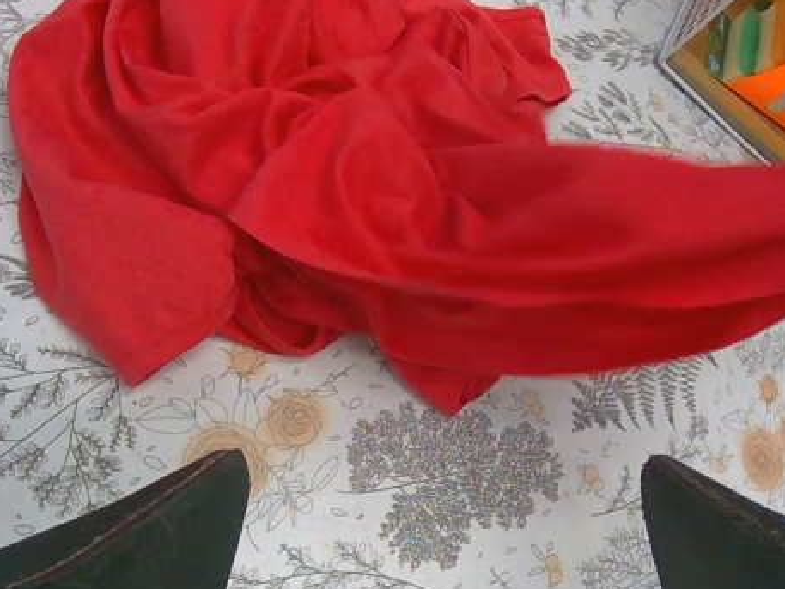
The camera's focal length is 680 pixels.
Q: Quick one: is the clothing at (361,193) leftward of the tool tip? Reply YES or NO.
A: YES
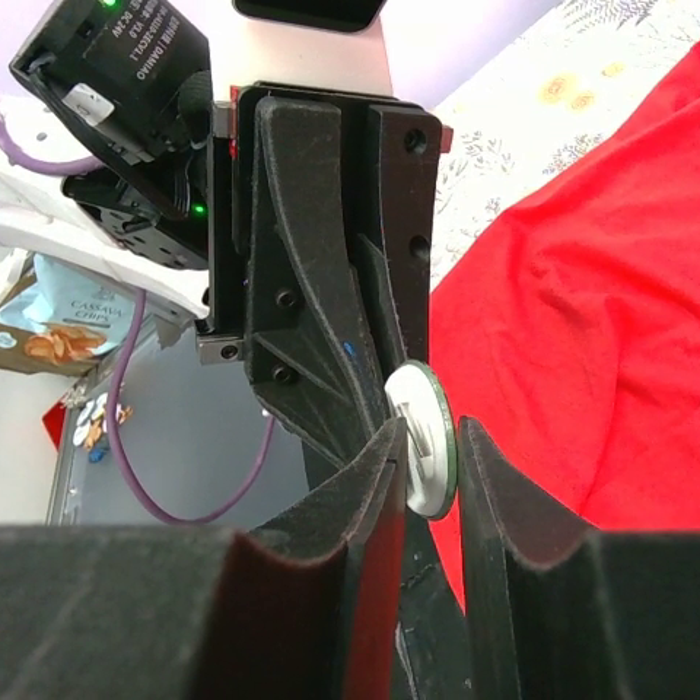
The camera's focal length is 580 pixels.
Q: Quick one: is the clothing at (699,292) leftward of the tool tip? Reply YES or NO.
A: NO
